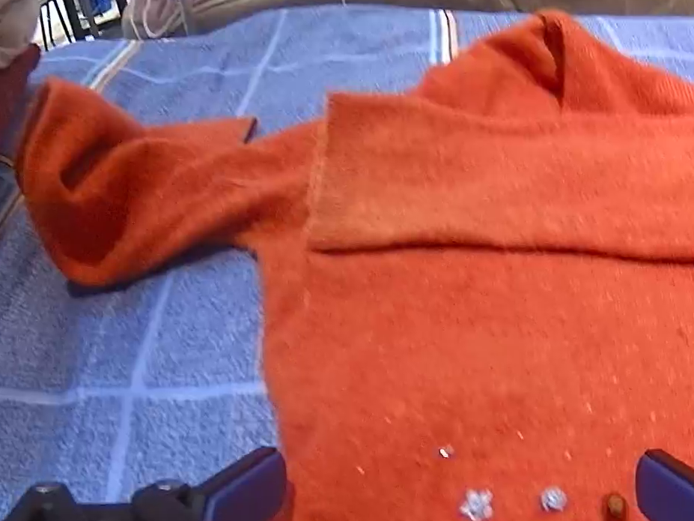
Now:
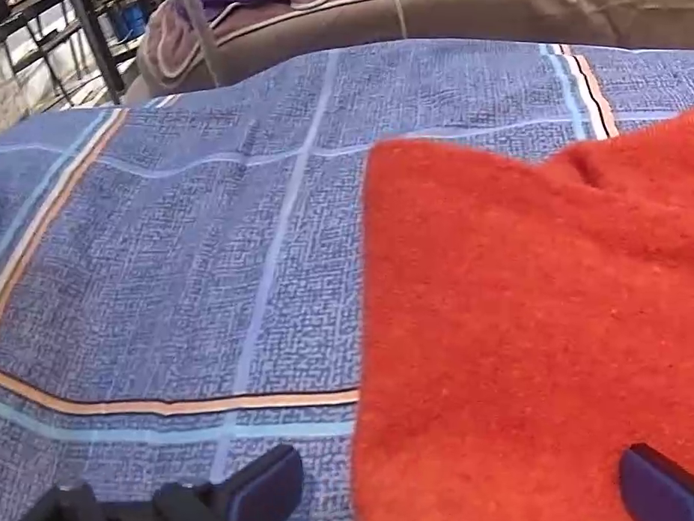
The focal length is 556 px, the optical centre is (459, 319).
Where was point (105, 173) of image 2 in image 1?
[128, 76]
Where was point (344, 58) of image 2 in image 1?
[291, 15]
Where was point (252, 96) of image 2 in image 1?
[226, 36]
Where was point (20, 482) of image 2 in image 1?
hidden
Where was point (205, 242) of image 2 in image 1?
[195, 112]
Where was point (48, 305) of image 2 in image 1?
hidden
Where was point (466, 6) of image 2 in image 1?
out of view
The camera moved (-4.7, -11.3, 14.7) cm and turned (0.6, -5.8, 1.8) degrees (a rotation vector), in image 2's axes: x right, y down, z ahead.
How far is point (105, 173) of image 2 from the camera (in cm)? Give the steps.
Match in image 1: (128, 76)
Lens distortion: too large to triangulate
Estimated depth ≈ 26.9 cm
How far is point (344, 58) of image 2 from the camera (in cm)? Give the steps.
Match in image 1: (291, 15)
Lens distortion: too large to triangulate
Estimated depth ≈ 33.3 cm
